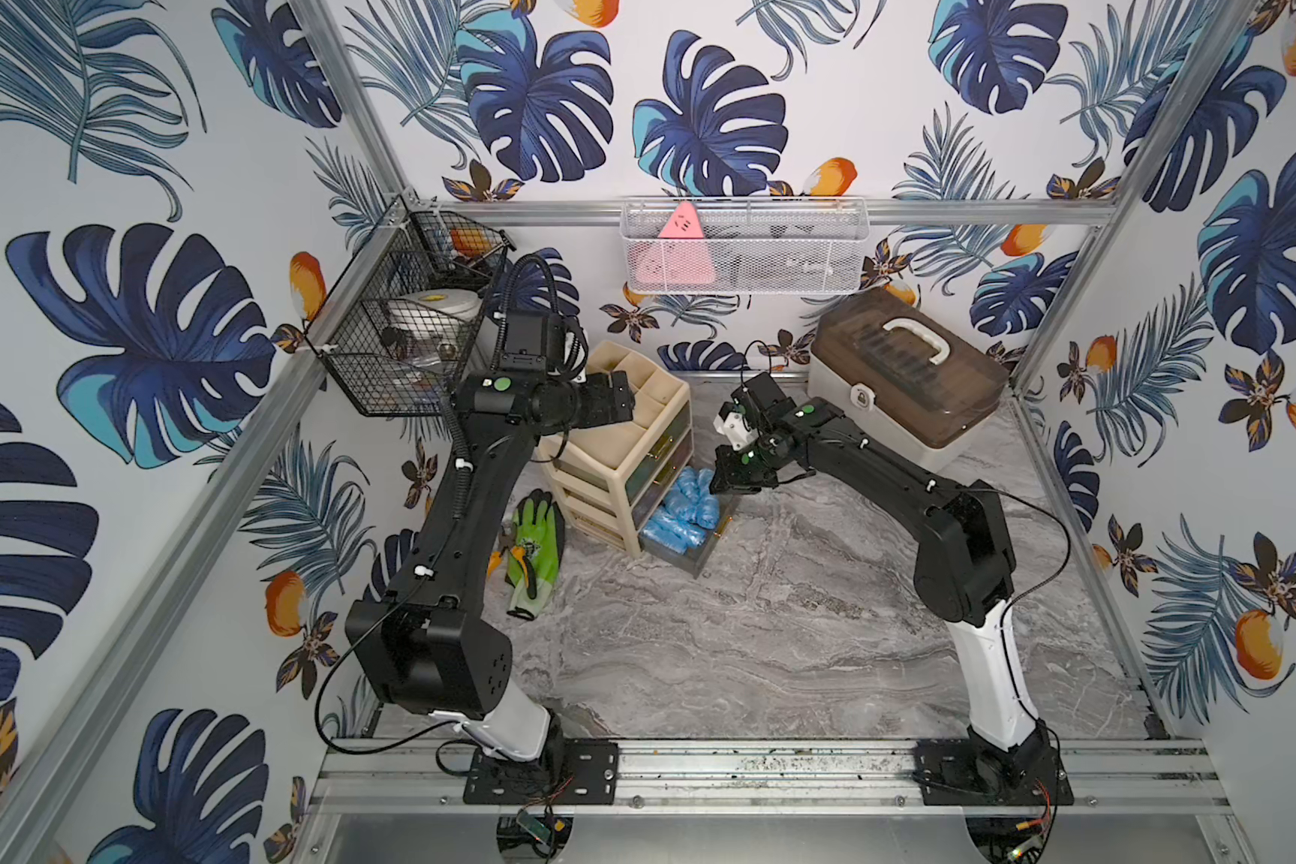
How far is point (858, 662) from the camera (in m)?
0.86
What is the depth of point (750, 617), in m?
0.90
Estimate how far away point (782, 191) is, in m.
0.95
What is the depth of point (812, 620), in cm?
90.1
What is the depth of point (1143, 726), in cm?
81.0
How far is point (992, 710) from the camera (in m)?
0.64
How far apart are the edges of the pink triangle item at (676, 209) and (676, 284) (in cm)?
11.9
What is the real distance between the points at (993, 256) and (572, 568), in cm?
95.8
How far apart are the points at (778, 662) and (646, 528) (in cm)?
29.9
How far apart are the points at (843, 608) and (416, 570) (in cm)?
66.8
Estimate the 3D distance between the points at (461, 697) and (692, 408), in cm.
55.4
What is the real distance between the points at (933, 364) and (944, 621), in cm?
51.0
